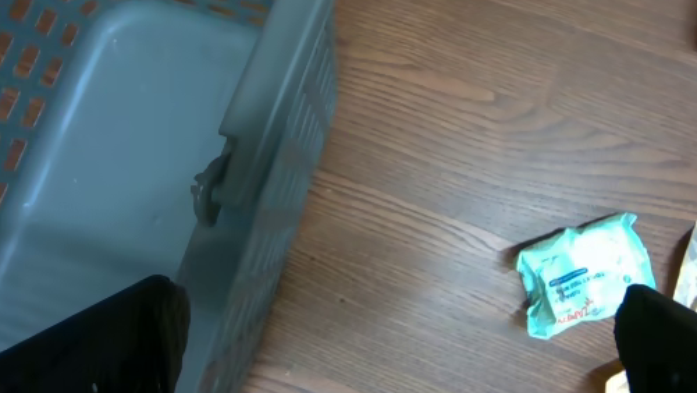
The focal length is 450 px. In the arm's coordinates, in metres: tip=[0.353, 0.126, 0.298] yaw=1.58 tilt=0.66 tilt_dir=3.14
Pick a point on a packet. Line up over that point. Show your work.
Packet: pixel (580, 268)
Going straight down, the gripper lands at: (391, 254)
Offset right in the picture ~ 0.153 m
Offset up in the picture ~ -0.009 m
Picture right, in the arm's axes = (cos(yaw), sin(yaw)) = (cos(1.58), sin(1.58)) = (-0.009, 1.000)
Picture up, in the arm's axes = (-sin(yaw), cos(yaw)) = (-1.000, -0.009)
Move = offset right * picture right + offset up * picture up = 0.153 * (-0.009, 1.000) + (-0.009) * (-1.000, -0.009) = (0.008, 0.153) m
Target = tip + move = (0.353, 0.126) + (0.008, 0.153) = (0.361, 0.279) m
Distance to move = sqrt(0.008**2 + 0.153**2) = 0.153 m
Lined up before moving (within 0.02 m)? 0.153 >= 0.02, so no
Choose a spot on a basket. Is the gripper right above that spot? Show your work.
Basket: pixel (143, 55)
Going straight down, the gripper lands at: (391, 254)
Offset right in the picture ~ -0.223 m
Offset up in the picture ~ 0.170 m
Picture right, in the arm's axes = (cos(yaw), sin(yaw)) = (cos(1.58), sin(1.58)) = (-0.009, 1.000)
Picture up, in the arm's axes = (-sin(yaw), cos(yaw)) = (-1.000, -0.009)
Move = offset right * picture right + offset up * picture up = -0.223 * (-0.009, 1.000) + 0.170 * (-1.000, -0.009) = (-0.168, -0.225) m
Target = tip + move = (0.353, 0.126) + (-0.168, -0.225) = (0.185, -0.099) m
Distance to move = sqrt((-0.168)**2 + (-0.225)**2) = 0.281 m
Lined up (within 0.02 m)? 0.281 >= 0.02, so no
